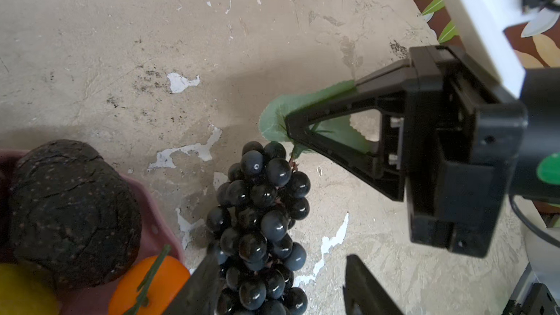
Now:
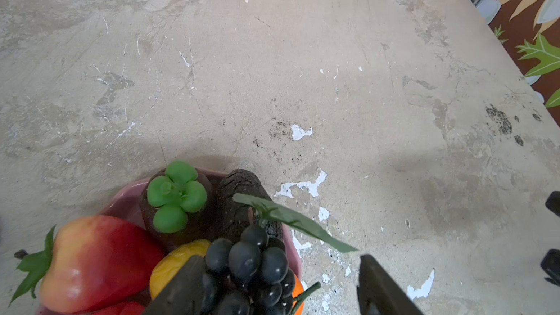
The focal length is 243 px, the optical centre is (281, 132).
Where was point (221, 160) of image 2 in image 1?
[50, 133]
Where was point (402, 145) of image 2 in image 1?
[311, 87]
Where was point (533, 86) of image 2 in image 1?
[428, 22]
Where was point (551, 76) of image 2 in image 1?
[440, 13]
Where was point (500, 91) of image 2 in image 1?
[401, 27]
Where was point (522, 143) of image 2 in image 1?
hidden
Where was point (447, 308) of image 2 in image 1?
[362, 248]
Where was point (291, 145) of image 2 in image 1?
[169, 100]
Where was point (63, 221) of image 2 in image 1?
out of view
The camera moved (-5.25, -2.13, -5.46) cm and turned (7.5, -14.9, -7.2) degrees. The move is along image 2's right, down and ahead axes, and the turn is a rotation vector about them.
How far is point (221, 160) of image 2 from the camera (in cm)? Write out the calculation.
In image 1: (50, 133)
Lens distortion: small
With the camera's turn undone = (50, 133) rotated by (-7.5, 14.9, 7.2) degrees = (147, 142)
Parallax in x = 147 - 221 = -74 px
Pixels from centre = 147 - 281 = -134 px
Depth = (focal length × move right - pixels from centre × move ahead) / parallax = (243 × (-5.25) - (-134) × (-5.46)) / (-74) = (-1275.75 - 731.64) / (-74) = -2007.39 / (-74) = 27.1 cm
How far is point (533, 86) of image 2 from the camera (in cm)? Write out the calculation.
In image 1: (428, 22)
Lens distortion: small, but non-square pixels can throw off triangulation
Depth ≈ 56.9 cm
